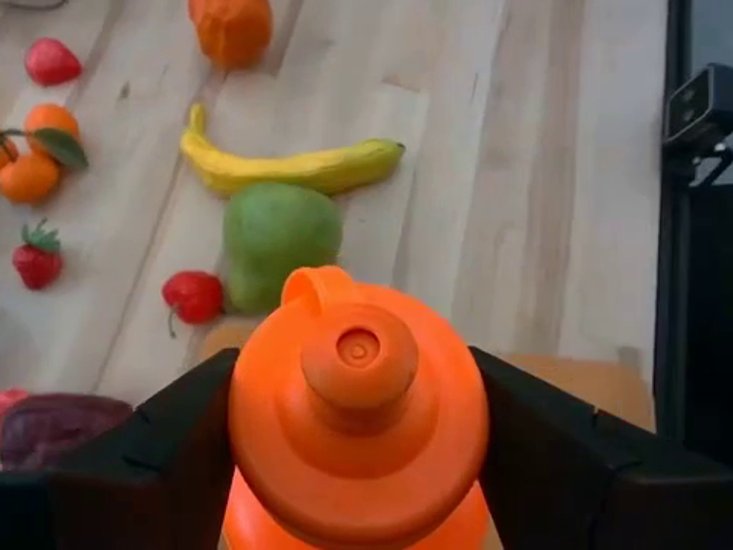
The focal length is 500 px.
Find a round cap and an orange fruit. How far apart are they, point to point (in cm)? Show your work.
Round cap: pixel (359, 399), depth ≈ 7.1 cm
Orange fruit: pixel (26, 177), depth ≈ 37.2 cm
Difference across the image ≈ 24.0 cm
Depth difference = 37.2 − 7.1 = 30.1 cm
Total distance = √(difference across the image² + depth difference²) = √(24.0² + 30.1²) = 38.5 cm
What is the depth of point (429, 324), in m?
0.09
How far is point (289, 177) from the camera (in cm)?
35.8
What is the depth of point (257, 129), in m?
0.41
